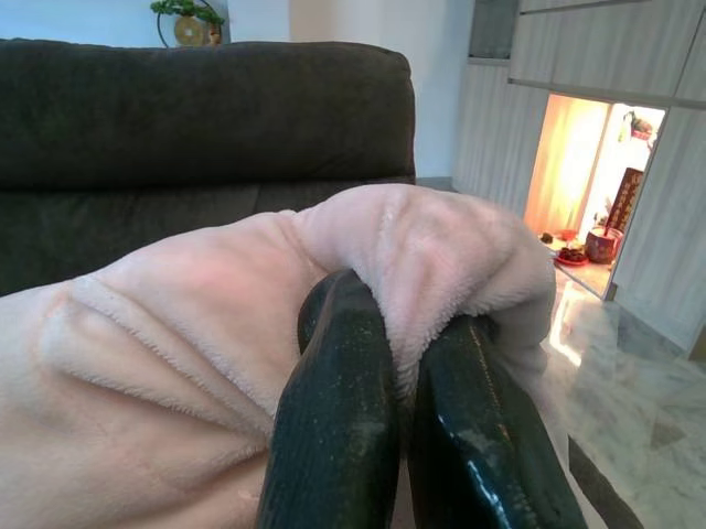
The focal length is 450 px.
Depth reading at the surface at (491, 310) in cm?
About 7.9cm.
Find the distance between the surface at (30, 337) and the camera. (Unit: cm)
About 9.8cm.
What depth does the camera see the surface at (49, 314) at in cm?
About 10.1cm.
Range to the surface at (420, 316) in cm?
About 6.8cm.
